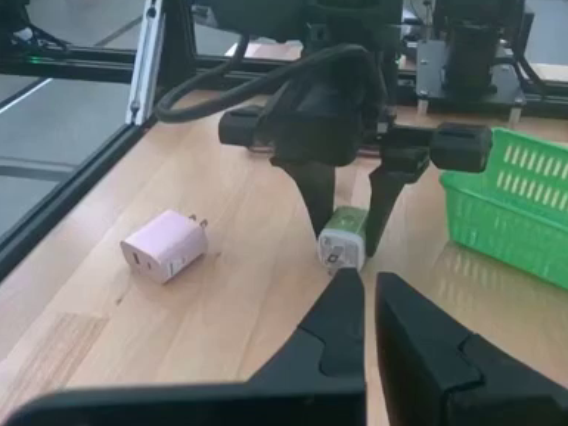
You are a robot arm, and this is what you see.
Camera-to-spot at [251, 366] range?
28.4 cm or so.
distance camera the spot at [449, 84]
It's about 55.5 cm away.
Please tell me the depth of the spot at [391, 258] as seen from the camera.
About 35.4 cm.
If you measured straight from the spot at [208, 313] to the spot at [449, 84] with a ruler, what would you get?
They're about 40.4 cm apart.
